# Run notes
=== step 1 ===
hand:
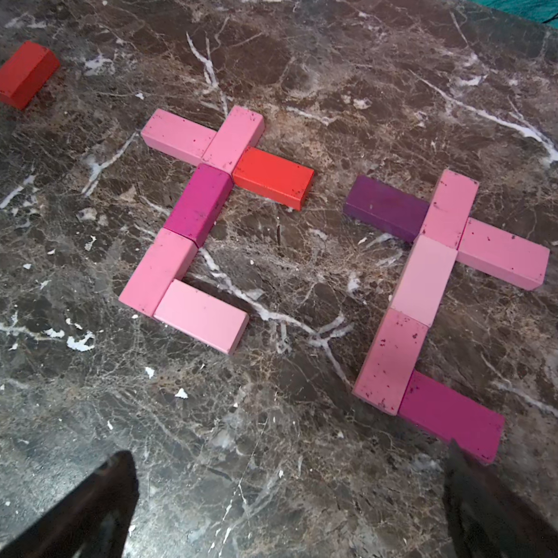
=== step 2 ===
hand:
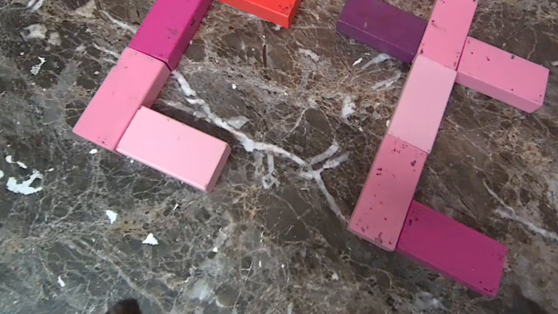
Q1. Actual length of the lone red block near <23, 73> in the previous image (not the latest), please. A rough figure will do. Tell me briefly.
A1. Best guess, 6 centimetres.

